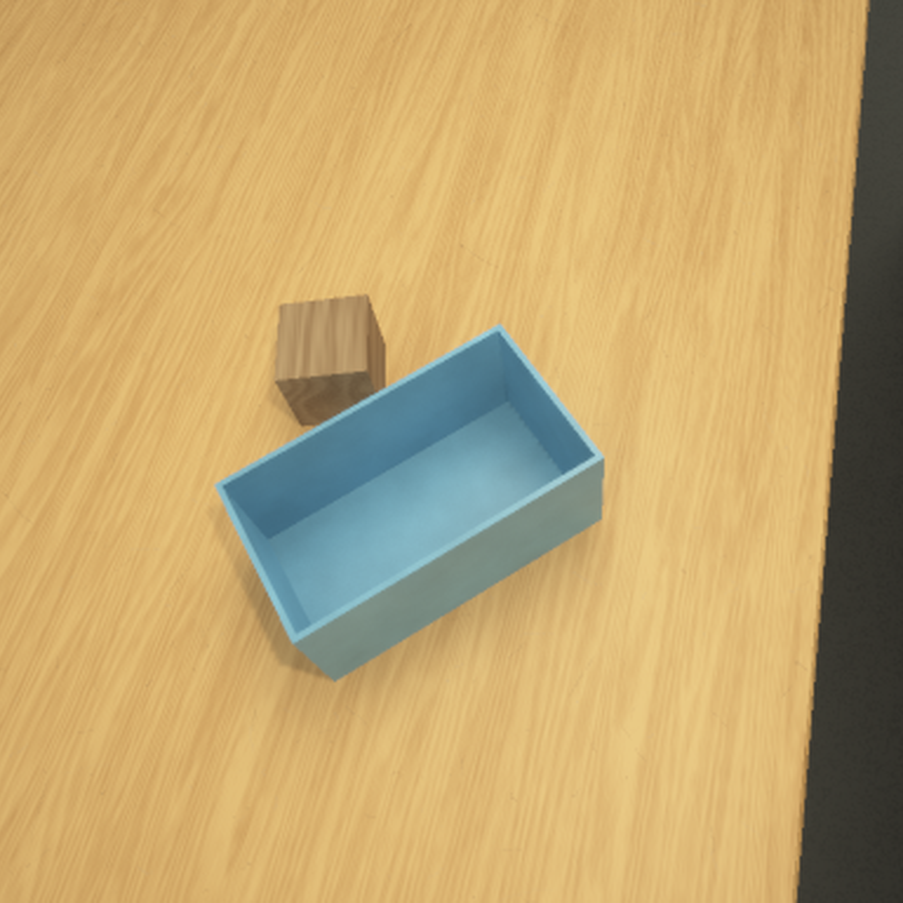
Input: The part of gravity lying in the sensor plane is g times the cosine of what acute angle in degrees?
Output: 61
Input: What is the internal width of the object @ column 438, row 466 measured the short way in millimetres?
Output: 76
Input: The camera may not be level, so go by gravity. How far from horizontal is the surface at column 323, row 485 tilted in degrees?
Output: 90
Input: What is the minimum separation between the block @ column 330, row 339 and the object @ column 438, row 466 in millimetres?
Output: 26
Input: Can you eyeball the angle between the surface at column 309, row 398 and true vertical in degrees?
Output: 0
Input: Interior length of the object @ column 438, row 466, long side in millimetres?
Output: 139
